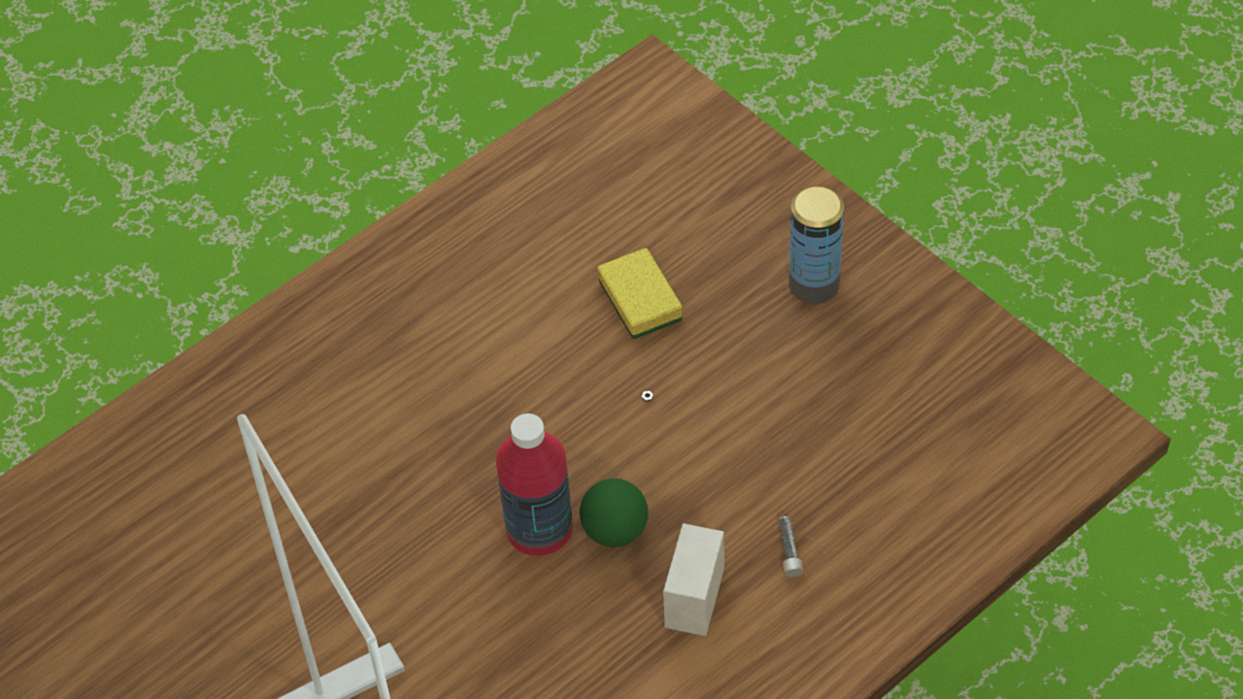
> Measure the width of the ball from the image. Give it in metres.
0.06
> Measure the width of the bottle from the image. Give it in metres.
0.06
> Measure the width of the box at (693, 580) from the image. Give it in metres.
0.05
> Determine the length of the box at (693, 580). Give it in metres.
0.10
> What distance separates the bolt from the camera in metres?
2.32
